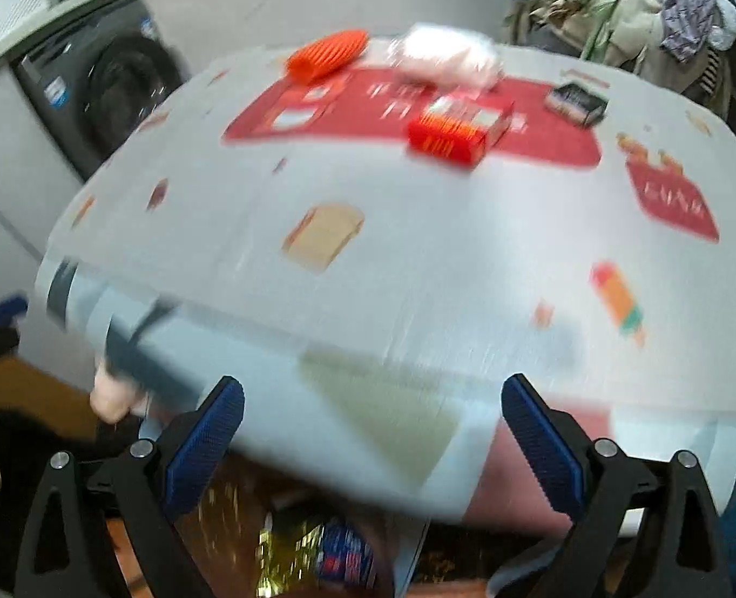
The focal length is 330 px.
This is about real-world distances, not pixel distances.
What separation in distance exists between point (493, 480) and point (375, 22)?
1.234m

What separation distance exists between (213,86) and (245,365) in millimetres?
479

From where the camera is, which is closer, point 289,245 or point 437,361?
point 437,361

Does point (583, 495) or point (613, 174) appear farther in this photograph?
point (613, 174)

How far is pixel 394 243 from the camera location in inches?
7.58

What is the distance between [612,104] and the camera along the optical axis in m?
0.254

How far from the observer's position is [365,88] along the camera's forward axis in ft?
1.013

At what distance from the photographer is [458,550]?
0.458m

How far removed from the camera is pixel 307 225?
0.694 ft

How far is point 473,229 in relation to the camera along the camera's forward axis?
18.9 cm

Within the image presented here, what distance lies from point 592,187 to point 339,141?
20.6 cm

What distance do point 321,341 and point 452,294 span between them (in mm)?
72

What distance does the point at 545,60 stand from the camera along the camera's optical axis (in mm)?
325

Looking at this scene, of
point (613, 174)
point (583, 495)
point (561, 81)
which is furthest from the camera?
point (561, 81)

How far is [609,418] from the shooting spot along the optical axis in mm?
123

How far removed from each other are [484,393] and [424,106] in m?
0.258

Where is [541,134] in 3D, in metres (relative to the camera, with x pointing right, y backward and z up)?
(0.149, -0.232, 0.141)

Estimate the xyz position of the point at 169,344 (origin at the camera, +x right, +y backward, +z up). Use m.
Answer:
(-0.128, -0.186, -0.030)

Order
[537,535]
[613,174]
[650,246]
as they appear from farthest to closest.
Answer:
1. [613,174]
2. [650,246]
3. [537,535]

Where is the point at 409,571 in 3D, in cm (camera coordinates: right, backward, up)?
(6.4, -40.2, -44.4)

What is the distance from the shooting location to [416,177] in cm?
21.9

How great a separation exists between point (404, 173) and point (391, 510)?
0.210 metres

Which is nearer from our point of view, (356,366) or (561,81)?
(356,366)
